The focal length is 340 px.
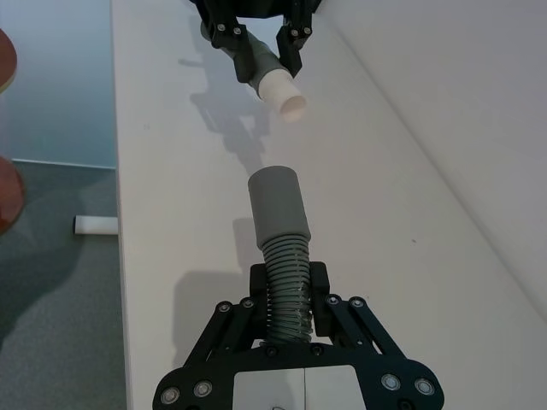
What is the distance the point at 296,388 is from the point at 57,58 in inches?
39.03

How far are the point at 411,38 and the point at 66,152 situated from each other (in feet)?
3.38

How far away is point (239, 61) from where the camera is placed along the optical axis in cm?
21.5

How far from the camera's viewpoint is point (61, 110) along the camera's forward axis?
3.082 ft

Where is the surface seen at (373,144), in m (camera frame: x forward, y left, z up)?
(0.472, -0.138, 0.085)

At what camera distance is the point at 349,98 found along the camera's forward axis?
52.0 centimetres

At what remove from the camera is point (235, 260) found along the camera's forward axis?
11.75 inches

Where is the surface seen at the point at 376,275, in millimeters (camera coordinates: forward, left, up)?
(339, -102, -71)

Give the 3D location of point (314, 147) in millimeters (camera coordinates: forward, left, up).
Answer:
(419, -49, 72)

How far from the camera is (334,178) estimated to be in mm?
398

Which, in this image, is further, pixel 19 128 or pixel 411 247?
pixel 19 128

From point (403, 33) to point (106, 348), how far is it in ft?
3.11

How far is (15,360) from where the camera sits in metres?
0.75

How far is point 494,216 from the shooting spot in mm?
488

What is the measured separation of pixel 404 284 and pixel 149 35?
0.43 m

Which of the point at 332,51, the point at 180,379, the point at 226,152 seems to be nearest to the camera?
the point at 180,379

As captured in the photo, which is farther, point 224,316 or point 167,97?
point 167,97

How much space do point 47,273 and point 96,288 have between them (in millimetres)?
126

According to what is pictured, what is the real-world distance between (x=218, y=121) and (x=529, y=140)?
40.8cm

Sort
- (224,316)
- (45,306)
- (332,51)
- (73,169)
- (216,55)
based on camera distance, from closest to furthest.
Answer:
1. (224,316)
2. (216,55)
3. (332,51)
4. (45,306)
5. (73,169)

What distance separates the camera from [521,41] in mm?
438

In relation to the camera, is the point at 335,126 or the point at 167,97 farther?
the point at 335,126

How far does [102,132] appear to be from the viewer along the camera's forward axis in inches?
40.70
